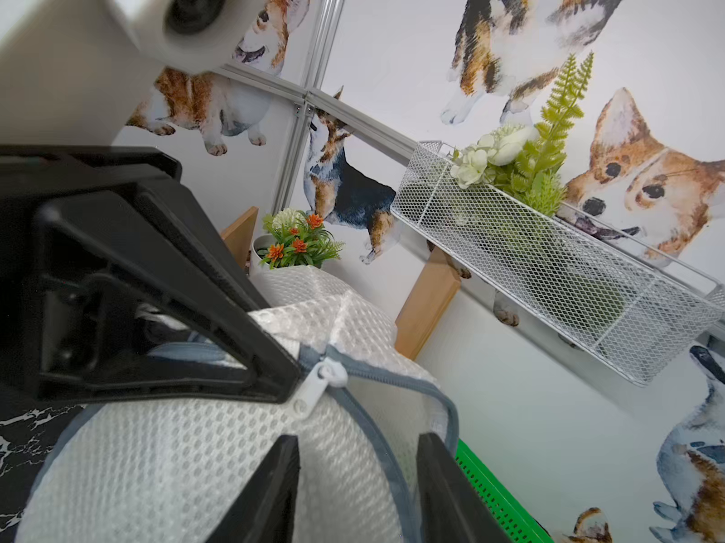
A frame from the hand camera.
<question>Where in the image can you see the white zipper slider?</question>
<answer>(321,380)</answer>
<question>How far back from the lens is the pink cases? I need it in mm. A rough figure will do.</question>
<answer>I don't see any pink cases in this image.</answer>
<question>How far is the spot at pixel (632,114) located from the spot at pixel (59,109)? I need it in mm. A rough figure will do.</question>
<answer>about 578 millimeters</answer>
